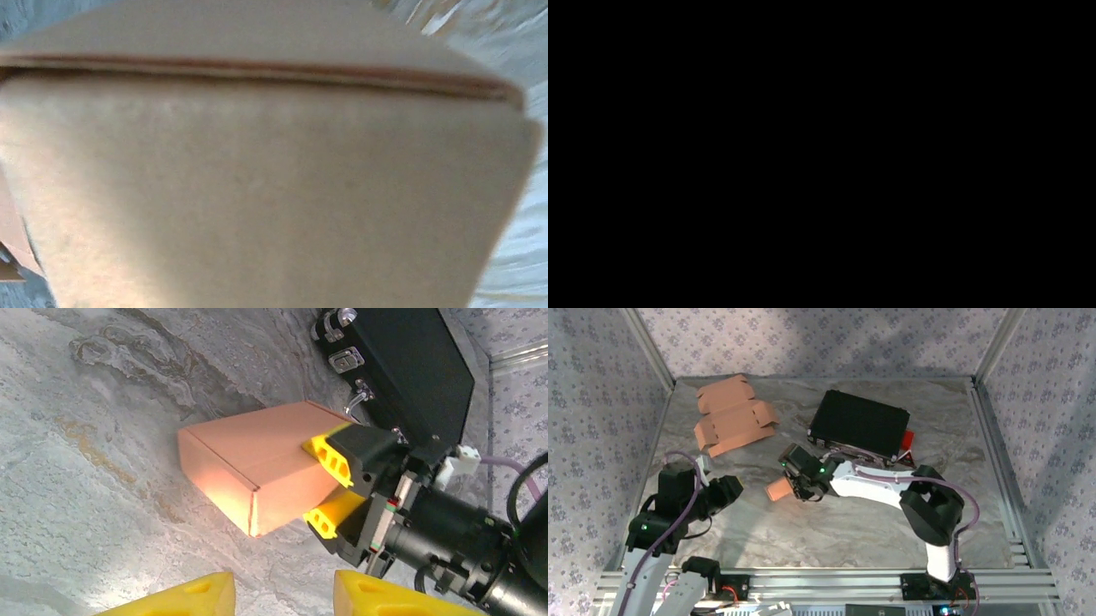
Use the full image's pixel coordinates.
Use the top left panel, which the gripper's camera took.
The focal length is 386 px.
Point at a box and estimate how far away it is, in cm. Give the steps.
Pixel: (252, 229)
Edges: (55, 297), (528, 119)
Span in pixels = √((528 − 55)² + (297 − 119)²) = 505 px
Real span ≈ 5.8 cm
Distance from the camera = focal length × real span / span in pixels = 386 × 5.8 / 505 = 4.4 cm
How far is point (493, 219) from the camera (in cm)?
4.3
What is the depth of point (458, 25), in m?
0.099
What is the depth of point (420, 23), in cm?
10.4
